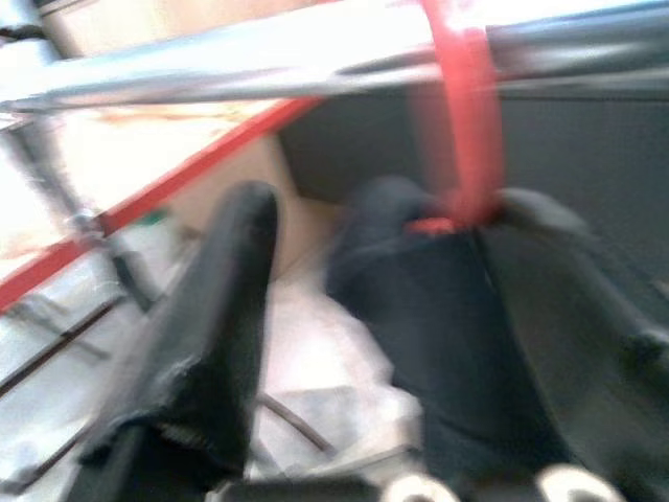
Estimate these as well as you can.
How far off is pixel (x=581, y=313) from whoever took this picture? roughly 2.5 in
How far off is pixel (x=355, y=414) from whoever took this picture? roughly 35.1 in
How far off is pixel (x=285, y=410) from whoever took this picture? roughly 36.9 in
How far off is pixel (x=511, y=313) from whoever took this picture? roughly 3.3 in
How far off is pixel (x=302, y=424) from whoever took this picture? roughly 35.7 in
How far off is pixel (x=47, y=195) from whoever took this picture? roughly 10.5 in
